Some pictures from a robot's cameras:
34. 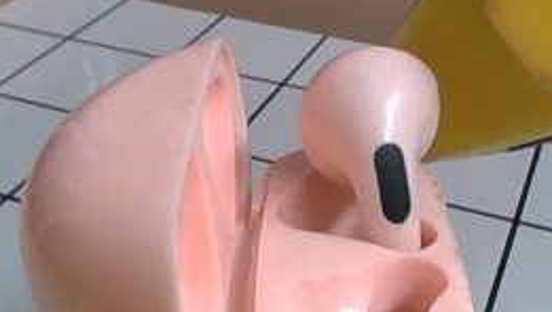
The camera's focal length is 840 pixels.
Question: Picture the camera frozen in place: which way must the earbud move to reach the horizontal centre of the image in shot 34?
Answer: left

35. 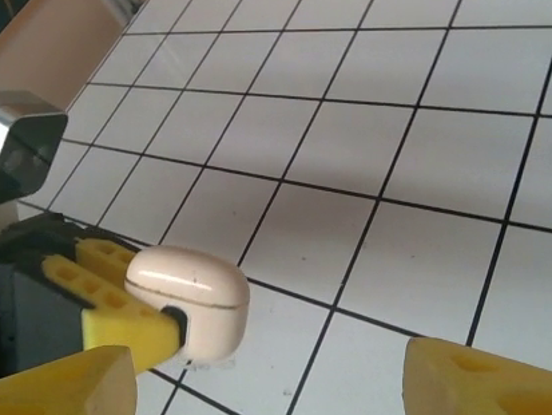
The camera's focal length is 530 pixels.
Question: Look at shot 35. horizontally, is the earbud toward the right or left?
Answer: left

